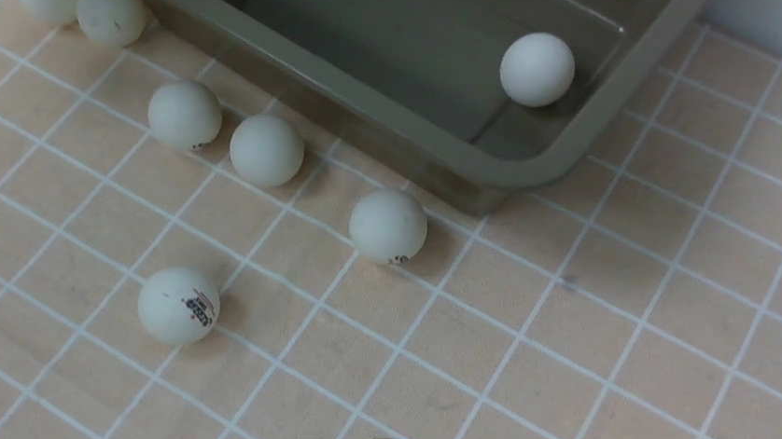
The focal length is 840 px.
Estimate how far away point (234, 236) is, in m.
0.457
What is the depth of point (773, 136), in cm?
47.9
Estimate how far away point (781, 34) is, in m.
0.497
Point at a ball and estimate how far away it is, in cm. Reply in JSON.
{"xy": [387, 225], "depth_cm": 42.2}
